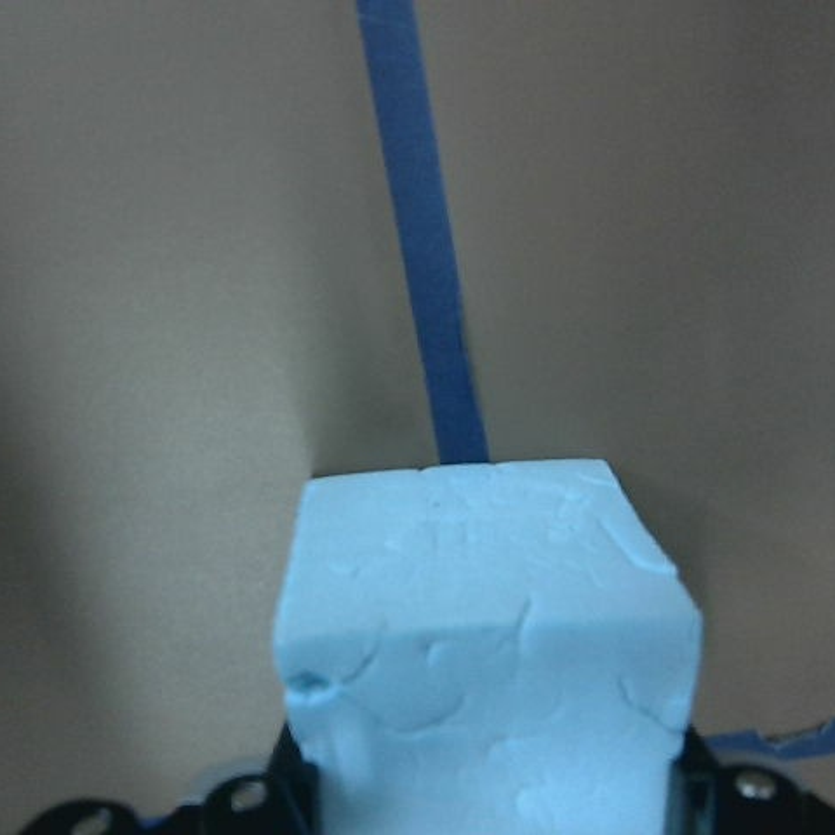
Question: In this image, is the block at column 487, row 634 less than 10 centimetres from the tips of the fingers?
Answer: yep

